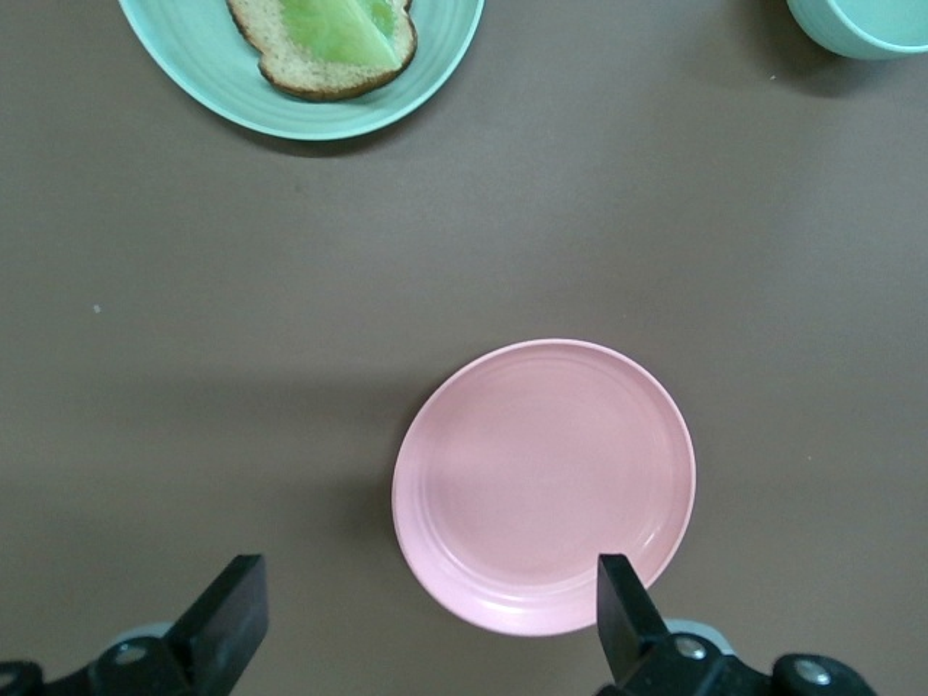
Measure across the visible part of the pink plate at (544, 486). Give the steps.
Real size ~ 19.8 cm
Edge pixels: (414, 572), (671, 399)
Size in pixels = sqrt((671 - 414)**2 + (572 - 399)**2) = 310 px
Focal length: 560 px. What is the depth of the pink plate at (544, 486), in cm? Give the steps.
Depth = focal length * real size / size in pixels = 560 * 19.8 / 310 = 35.8 cm
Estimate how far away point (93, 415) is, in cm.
34.2
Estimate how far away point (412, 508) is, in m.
0.361
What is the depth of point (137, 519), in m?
0.354
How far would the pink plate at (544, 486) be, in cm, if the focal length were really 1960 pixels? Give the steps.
Depth = focal length * real size / size in pixels = 1960 * 19.8 / 310 = 125.2 cm
